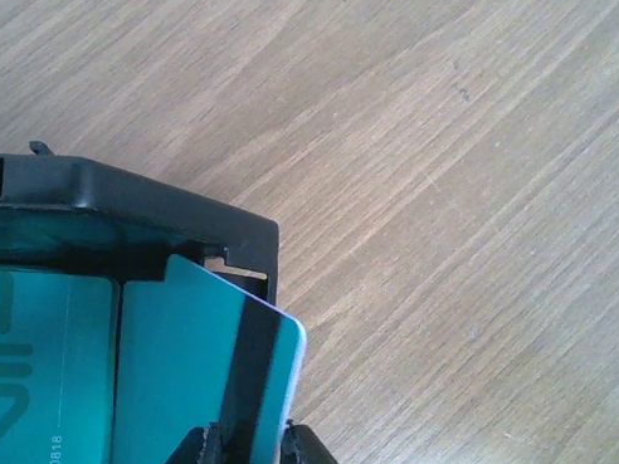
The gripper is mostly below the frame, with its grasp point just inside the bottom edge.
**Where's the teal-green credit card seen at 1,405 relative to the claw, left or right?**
Hmm, left.

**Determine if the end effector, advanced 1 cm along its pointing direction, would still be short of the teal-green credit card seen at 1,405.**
yes

